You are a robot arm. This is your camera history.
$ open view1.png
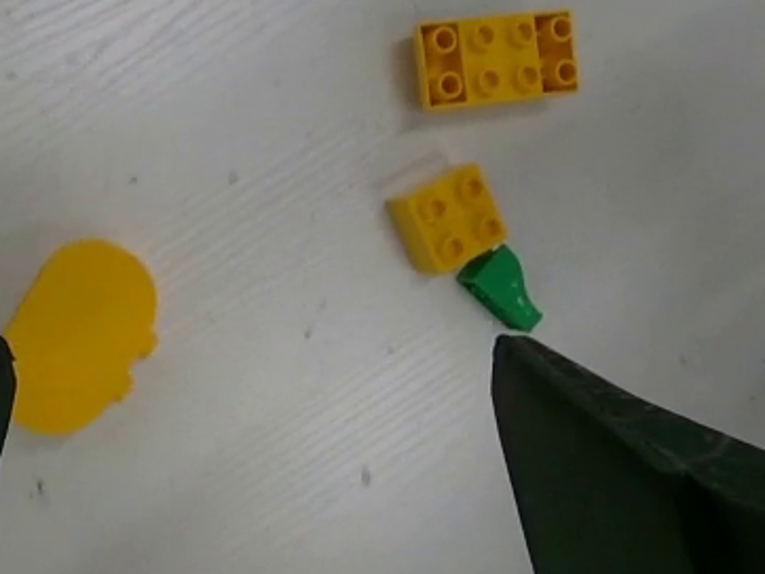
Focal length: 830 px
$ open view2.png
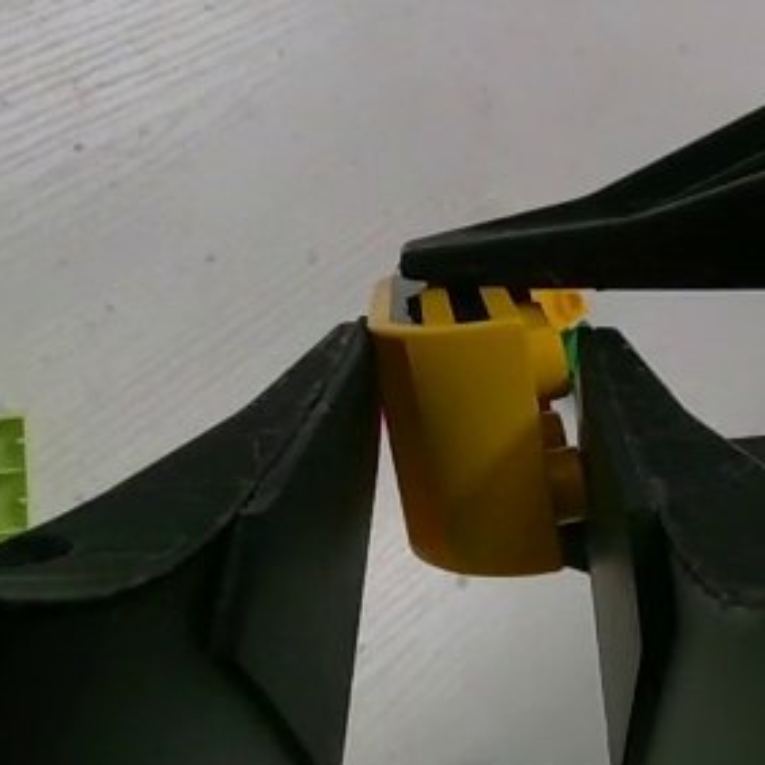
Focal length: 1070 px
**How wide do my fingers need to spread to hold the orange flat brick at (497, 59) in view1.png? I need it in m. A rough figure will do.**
0.03

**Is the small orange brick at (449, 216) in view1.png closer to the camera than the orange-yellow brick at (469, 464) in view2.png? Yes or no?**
no

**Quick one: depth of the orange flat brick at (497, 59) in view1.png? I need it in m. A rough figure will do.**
0.30

